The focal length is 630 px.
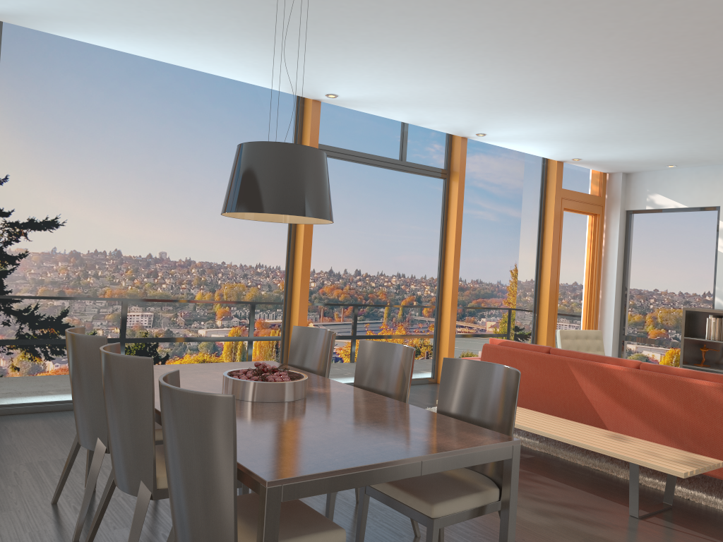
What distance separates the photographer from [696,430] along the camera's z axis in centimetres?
406

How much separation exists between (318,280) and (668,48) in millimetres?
4008

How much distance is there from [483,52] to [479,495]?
3557 mm

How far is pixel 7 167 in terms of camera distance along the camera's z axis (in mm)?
5134

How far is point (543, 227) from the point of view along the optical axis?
362 inches

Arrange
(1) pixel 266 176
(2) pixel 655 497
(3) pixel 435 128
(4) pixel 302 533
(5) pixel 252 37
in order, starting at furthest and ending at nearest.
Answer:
(3) pixel 435 128 > (5) pixel 252 37 > (2) pixel 655 497 > (1) pixel 266 176 > (4) pixel 302 533

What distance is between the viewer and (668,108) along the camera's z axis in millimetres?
6121

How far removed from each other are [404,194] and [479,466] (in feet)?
16.7

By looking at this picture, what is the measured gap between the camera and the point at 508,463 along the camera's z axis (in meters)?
2.56

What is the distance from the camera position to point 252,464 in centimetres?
204

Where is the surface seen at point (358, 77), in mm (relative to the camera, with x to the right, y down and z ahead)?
(-29, -1733, 5761)

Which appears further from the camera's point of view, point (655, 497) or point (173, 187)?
point (173, 187)

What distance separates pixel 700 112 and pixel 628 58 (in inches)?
73.0

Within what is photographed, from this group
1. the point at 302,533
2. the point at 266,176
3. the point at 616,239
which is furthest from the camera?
the point at 616,239

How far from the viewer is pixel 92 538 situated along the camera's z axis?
2.83m

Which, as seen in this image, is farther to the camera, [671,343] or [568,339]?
[671,343]

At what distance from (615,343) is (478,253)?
9.80 feet

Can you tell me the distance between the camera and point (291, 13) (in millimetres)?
4412

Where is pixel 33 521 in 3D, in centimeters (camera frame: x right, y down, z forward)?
(-165, 129, 315)

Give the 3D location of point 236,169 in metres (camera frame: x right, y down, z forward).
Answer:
(-0.60, -0.47, 3.02)

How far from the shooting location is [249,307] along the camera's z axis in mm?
6461

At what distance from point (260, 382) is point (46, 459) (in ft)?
6.82
